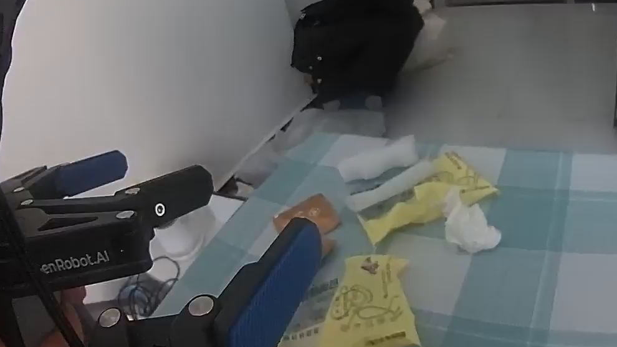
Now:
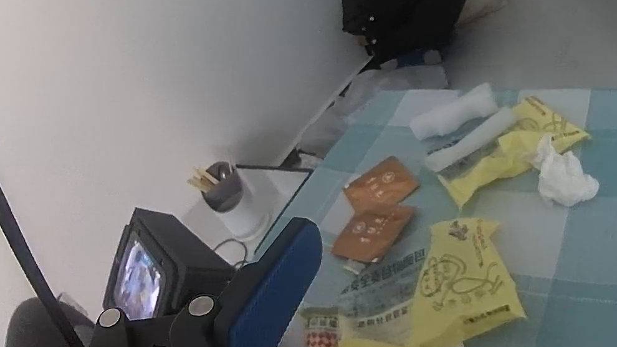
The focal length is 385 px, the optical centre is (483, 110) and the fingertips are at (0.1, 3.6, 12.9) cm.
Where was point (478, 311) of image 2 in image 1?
[378, 335]
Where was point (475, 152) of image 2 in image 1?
[393, 197]
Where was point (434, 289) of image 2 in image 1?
[343, 314]
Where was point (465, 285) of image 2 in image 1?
[370, 312]
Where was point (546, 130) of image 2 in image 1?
[459, 183]
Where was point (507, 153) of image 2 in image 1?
[421, 201]
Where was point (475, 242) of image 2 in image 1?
[383, 276]
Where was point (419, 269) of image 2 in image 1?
[332, 295]
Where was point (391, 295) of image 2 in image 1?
[306, 316]
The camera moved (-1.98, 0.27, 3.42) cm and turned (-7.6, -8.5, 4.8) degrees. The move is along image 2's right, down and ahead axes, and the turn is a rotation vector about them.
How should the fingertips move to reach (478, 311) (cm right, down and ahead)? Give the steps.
In image 1: (378, 335)
Lens distortion: too large to triangulate
Depth by eye ≈ 19.4 cm
Right of the camera ≈ -0.3 cm
Down from the camera ≈ 11.2 cm
From the fingertips = (right, down, depth) - fingertips = (-0.3, 11.2, 19.4) - (0.1, 3.6, 12.9) = (-0.4, 7.6, 6.5) cm
Between the fingers? no
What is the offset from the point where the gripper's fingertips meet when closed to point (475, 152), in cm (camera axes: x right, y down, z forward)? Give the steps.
In image 1: (393, 197)
Lens distortion: too large to triangulate
Depth by eye ≈ 32.3 cm
Right of the camera = (x - centre x) · depth / focal length = (475 - 483) · 32.3 / 385 = -0.7 cm
Down from the camera = (y - centre y) · depth / focal length = (152 - 110) · 32.3 / 385 = 3.5 cm
From the fingertips = (right, down, depth) - fingertips = (-0.7, 3.5, 32.3) - (0.1, 3.6, 12.9) = (-0.8, -0.1, 19.4) cm
Between the fingers? no
